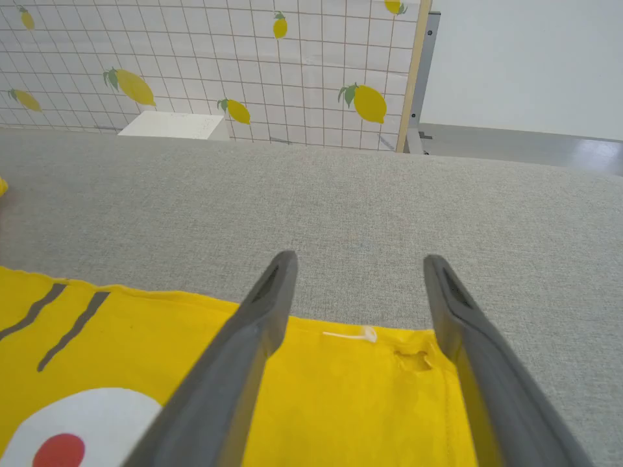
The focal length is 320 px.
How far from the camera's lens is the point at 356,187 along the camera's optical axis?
0.948ft

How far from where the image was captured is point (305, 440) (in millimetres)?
145

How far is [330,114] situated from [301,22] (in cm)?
20.7

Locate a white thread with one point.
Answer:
(348, 335)

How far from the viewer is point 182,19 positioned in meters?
0.705

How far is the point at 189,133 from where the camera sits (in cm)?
79.2

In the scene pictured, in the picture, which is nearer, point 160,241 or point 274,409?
point 274,409

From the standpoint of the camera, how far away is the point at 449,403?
152 mm

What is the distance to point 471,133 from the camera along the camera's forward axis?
948mm

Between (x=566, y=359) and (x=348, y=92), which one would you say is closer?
(x=566, y=359)

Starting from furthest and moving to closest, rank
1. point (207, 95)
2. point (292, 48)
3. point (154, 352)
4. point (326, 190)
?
point (207, 95) → point (292, 48) → point (326, 190) → point (154, 352)

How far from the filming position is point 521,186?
0.961 feet

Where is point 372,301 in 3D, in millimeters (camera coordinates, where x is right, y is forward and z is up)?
(39, 198, -43)

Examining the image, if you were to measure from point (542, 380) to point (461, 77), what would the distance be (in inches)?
35.03

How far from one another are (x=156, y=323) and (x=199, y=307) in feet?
0.079

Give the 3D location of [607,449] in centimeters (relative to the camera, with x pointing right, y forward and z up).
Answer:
(14.7, 13.8, -10.8)

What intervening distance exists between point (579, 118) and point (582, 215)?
0.868 metres

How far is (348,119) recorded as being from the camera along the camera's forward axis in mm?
800
